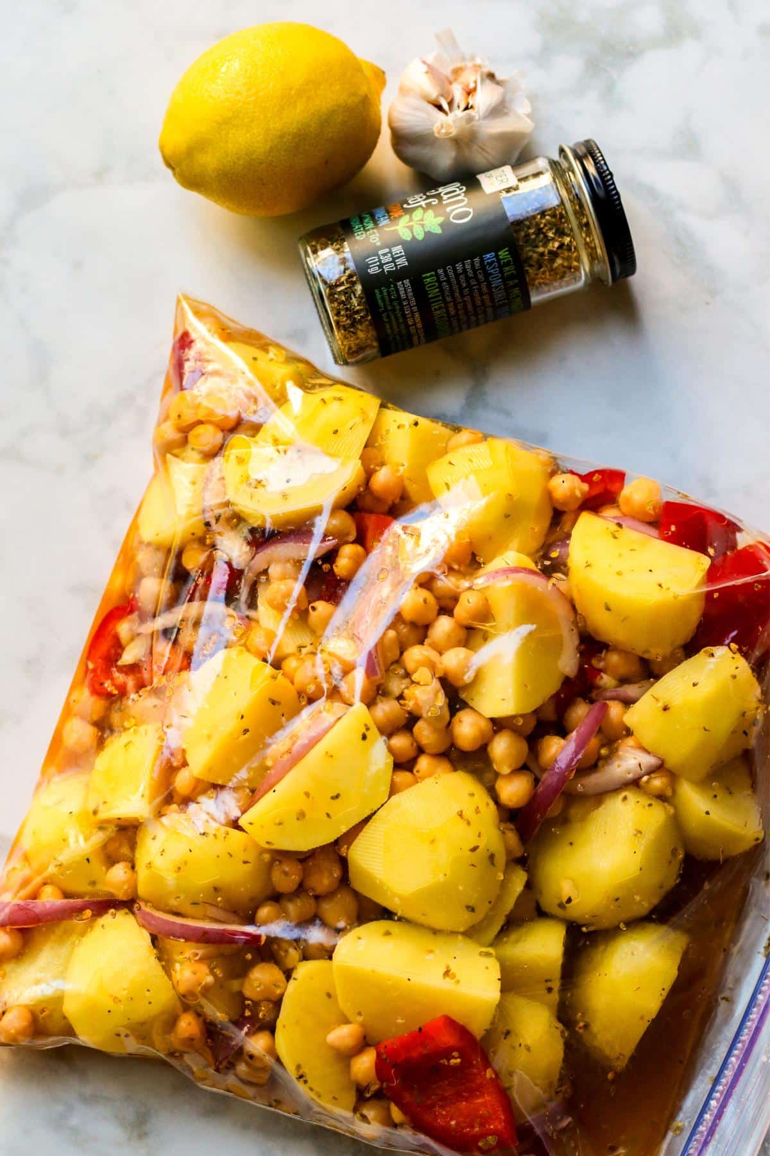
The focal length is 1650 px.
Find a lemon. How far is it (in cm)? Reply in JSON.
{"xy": [273, 119], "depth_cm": 54.1}
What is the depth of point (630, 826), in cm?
46.8
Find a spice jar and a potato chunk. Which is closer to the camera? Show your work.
Spice jar: at (468, 253), depth ≈ 55.4 cm
Potato chunk: at (413, 979), depth ≈ 46.0 cm
Depths: 46.0 < 55.4
Closer: potato chunk
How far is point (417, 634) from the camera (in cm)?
48.7
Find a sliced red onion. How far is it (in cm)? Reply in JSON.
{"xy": [559, 774], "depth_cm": 46.9}
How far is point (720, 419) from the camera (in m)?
0.598
